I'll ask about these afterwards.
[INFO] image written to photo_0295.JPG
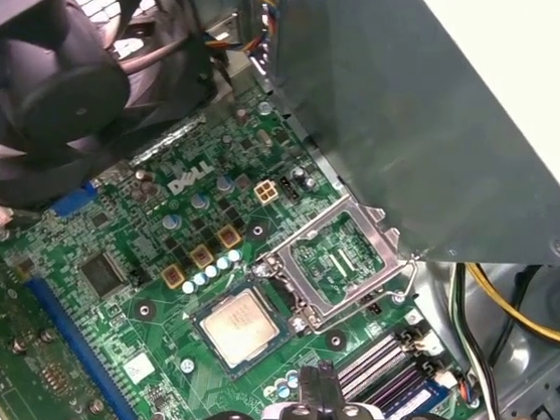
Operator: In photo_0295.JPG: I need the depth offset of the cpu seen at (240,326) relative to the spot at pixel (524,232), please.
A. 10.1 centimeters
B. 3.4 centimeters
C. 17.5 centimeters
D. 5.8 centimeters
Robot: A
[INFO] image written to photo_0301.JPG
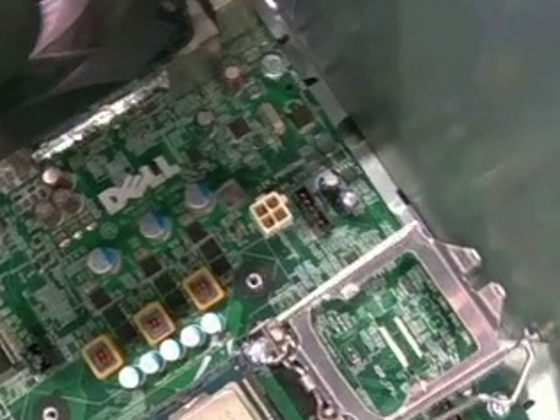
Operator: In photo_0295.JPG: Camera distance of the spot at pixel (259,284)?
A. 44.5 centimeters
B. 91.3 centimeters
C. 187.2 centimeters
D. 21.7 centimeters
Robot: D
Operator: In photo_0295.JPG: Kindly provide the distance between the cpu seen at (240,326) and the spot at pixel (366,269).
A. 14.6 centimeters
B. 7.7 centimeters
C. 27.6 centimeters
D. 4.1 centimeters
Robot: B
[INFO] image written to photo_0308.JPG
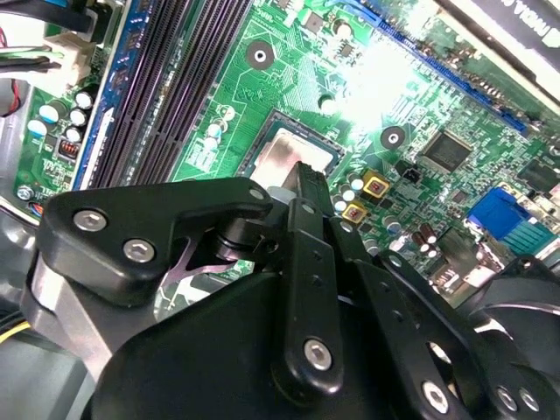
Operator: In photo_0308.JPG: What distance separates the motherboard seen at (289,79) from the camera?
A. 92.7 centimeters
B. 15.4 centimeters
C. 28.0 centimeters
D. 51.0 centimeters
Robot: B
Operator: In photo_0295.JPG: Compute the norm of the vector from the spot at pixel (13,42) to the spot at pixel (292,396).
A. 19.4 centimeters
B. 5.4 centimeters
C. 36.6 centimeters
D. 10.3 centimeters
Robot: A
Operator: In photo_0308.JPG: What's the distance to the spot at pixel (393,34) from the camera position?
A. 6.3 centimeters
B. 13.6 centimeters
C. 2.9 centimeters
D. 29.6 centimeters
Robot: B
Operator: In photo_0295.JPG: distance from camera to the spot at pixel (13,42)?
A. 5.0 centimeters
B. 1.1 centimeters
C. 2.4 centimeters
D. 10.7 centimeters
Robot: D
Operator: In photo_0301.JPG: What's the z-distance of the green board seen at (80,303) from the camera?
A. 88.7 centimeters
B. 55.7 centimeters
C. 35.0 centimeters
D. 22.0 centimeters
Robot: D
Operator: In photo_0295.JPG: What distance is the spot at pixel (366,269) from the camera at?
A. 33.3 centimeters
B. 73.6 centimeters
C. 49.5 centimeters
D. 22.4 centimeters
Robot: D
